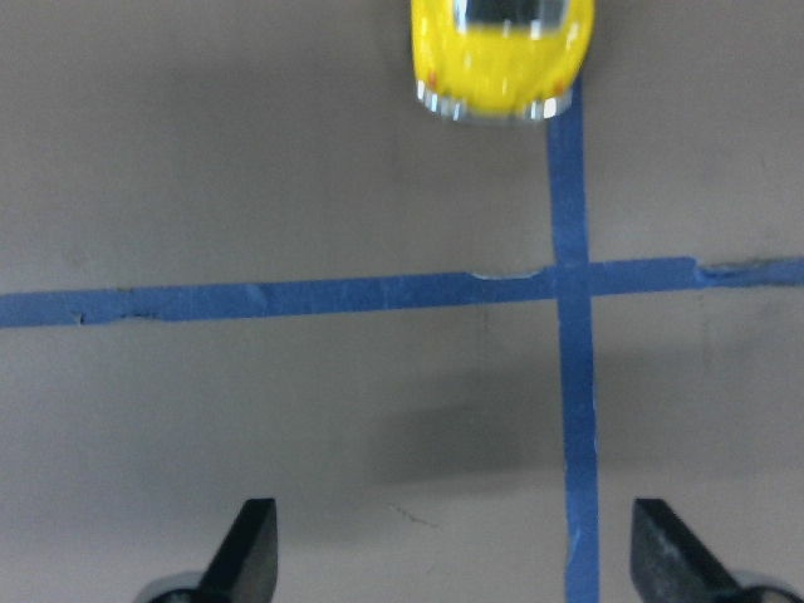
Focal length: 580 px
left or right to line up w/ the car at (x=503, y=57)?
right
